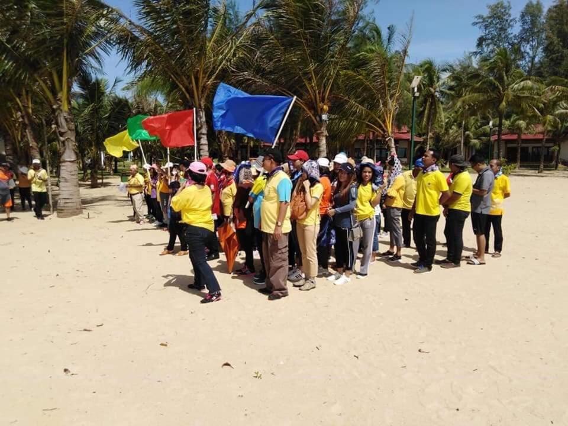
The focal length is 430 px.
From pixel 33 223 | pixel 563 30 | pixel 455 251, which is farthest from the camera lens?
pixel 563 30

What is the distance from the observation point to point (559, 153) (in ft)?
136

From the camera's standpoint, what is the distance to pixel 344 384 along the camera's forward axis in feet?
11.1

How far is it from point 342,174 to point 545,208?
9.86 meters

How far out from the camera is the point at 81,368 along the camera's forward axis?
3.62 metres

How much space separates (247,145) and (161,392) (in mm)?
27403

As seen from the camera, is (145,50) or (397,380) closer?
(397,380)

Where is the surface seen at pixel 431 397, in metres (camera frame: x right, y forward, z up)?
(1.08, 3.18, -1.36)

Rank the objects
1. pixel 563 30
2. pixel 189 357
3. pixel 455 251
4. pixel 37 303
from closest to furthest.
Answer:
pixel 189 357, pixel 37 303, pixel 455 251, pixel 563 30

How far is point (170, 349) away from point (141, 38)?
1060 centimetres

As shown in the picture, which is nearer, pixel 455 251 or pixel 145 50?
pixel 455 251

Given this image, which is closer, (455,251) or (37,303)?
(37,303)

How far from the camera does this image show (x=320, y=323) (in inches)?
178

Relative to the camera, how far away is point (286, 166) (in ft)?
17.6

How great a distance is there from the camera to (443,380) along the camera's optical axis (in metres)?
3.41

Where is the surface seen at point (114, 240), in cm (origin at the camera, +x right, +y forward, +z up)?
(-347, 886, -56)

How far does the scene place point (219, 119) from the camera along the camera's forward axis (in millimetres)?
8242

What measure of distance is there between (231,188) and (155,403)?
410 centimetres

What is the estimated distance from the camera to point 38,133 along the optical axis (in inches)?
898

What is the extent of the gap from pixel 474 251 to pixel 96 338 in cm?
631

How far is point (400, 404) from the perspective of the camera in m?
3.10

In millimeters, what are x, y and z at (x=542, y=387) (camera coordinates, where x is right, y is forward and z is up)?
(1955, 3270, -1321)

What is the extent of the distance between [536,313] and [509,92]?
26.7 m
